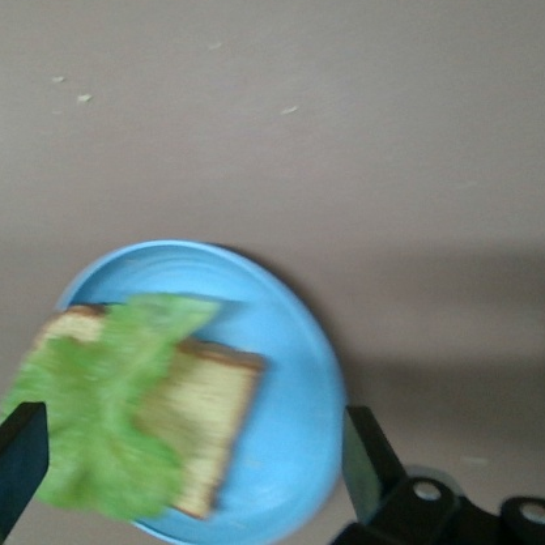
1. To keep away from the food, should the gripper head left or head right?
right
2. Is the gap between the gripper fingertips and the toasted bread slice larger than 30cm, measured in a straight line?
No
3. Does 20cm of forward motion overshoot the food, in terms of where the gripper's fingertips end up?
Yes
